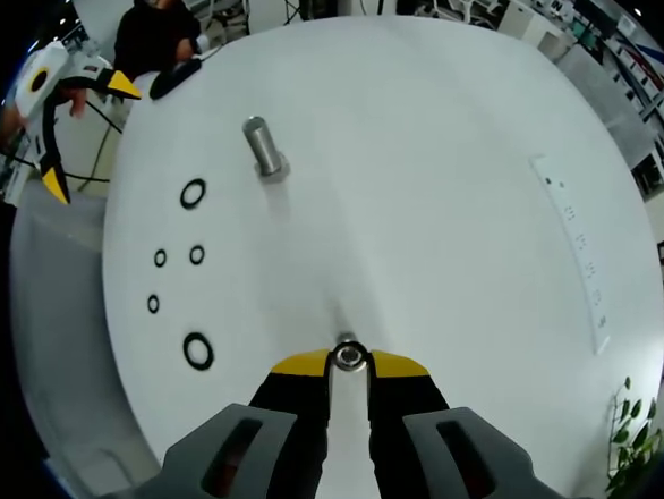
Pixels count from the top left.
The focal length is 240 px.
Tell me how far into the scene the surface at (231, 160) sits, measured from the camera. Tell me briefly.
Roughly 0.225m.
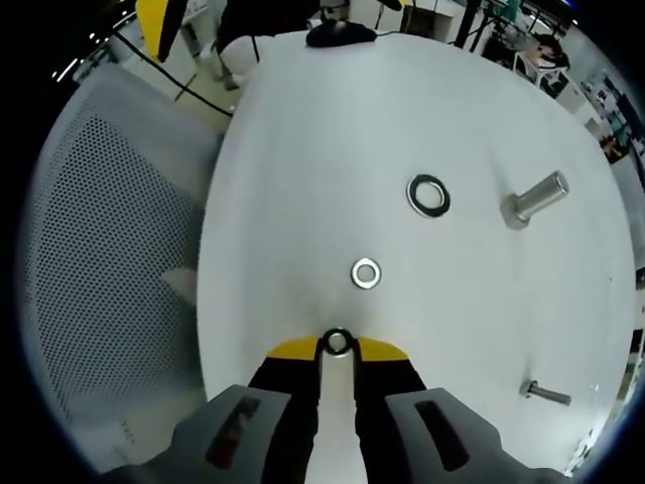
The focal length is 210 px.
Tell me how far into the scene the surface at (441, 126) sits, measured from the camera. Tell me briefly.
Roughly 0.159m.
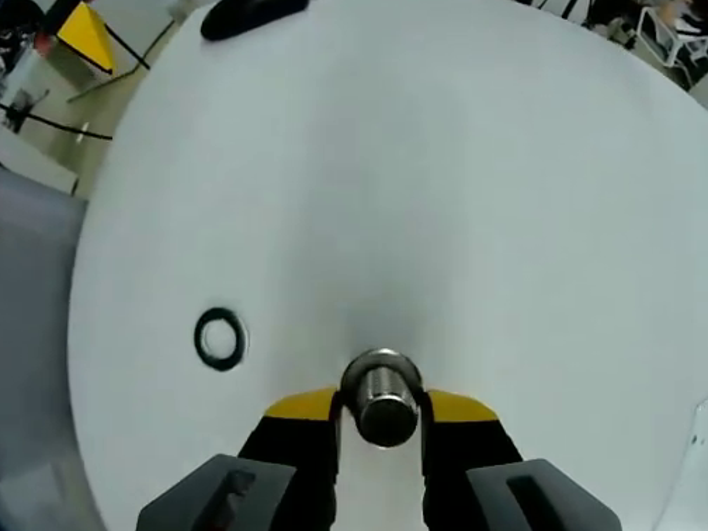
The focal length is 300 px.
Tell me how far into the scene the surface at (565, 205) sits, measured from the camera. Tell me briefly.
Roughly 0.152m.
